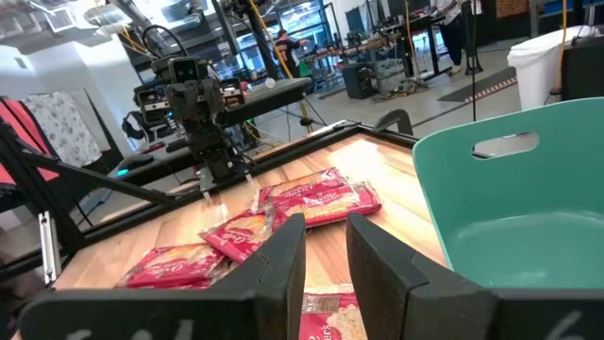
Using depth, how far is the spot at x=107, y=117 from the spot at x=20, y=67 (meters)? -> About 1.197 meters apart.
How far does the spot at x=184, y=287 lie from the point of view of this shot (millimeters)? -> 414 millimeters.
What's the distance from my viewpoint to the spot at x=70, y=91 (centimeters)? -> Around 465.1 centimeters.
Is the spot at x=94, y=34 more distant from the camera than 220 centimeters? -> Yes.
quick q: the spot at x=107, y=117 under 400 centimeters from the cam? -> No.
